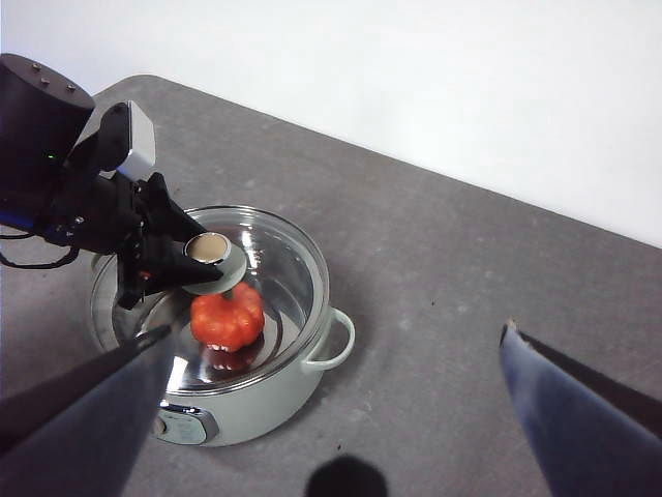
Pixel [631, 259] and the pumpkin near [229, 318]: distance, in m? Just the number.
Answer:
0.629
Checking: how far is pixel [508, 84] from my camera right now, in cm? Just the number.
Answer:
70.7
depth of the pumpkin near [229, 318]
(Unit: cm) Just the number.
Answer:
49.3
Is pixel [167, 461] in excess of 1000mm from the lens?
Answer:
no
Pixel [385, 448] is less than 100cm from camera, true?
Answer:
yes
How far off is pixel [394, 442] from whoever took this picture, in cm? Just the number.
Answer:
52.2
